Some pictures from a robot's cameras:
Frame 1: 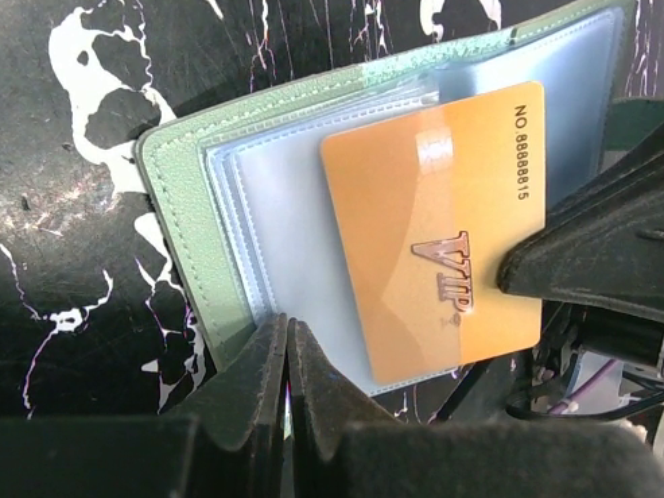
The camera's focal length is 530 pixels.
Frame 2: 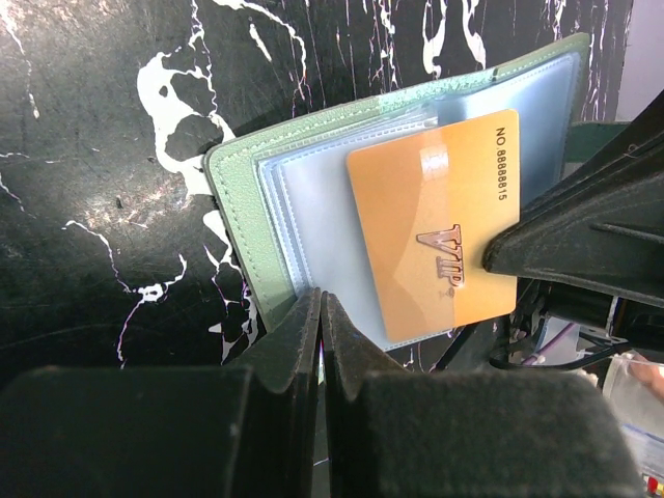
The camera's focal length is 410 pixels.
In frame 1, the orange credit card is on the right.
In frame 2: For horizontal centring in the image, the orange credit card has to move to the left.
